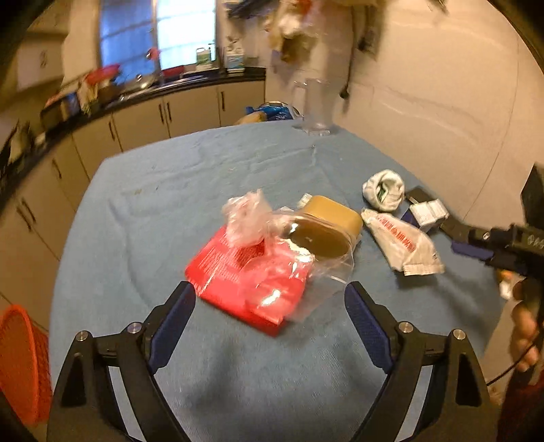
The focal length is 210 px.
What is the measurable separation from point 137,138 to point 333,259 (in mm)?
1472

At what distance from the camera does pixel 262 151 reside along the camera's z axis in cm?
41.1

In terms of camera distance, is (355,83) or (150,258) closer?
(150,258)

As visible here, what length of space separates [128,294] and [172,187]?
7.65 inches

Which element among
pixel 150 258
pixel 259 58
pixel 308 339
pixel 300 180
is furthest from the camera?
pixel 259 58

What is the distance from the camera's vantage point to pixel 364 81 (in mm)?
544

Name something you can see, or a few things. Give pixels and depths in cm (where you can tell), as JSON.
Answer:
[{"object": "orange basket", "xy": [20, 360]}, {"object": "red packet", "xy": [235, 272], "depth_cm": 18.8}]

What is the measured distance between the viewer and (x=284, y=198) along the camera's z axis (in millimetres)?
305

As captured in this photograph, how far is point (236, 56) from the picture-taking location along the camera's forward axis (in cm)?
128.8

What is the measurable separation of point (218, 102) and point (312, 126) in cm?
101.3

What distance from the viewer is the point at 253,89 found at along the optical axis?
4.025ft

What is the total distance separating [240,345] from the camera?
0.521 ft

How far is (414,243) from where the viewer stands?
0.637 ft

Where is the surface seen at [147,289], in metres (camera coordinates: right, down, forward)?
(-0.132, 0.067, 0.189)

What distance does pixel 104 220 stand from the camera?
25.8 cm

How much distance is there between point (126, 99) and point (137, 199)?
1.204m

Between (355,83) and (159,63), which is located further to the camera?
(159,63)

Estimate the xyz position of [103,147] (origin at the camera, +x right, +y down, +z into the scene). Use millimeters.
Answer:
(-1144, -546, 1014)
